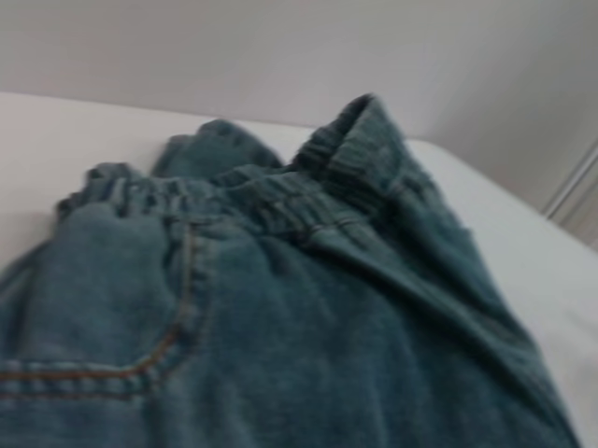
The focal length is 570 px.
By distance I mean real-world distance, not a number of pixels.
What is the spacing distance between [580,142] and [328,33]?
32.65 inches

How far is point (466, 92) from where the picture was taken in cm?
69.3

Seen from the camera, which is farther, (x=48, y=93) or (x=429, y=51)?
(x=429, y=51)

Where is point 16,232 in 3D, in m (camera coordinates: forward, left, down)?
(0.234, 0.112, 0.003)

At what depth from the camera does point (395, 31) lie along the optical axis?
529 mm

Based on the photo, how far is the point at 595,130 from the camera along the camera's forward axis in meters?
1.122

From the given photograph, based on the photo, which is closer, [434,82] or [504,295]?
[504,295]

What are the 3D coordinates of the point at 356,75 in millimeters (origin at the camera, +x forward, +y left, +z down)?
(533, -60, -142)

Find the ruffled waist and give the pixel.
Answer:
[280, 192]

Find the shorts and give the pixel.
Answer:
[308,336]

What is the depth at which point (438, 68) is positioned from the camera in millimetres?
618

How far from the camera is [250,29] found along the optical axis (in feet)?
1.374

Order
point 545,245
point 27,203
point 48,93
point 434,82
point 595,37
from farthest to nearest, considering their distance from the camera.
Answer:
point 595,37 → point 434,82 → point 545,245 → point 48,93 → point 27,203

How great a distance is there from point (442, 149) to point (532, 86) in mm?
227

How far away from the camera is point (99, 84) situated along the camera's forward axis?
0.369m

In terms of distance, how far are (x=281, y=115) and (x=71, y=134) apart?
0.218 m

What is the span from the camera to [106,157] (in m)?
0.317

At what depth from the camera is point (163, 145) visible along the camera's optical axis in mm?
362

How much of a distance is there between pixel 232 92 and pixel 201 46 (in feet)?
0.176
